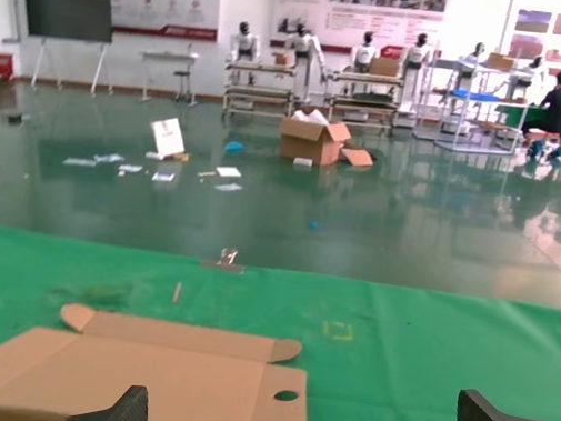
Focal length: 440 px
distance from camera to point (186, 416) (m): 0.4
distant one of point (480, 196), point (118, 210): point (480, 196)
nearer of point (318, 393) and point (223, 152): point (318, 393)
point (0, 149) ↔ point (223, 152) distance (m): 2.1
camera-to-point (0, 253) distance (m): 0.7
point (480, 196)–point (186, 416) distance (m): 4.5
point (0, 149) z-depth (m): 3.9
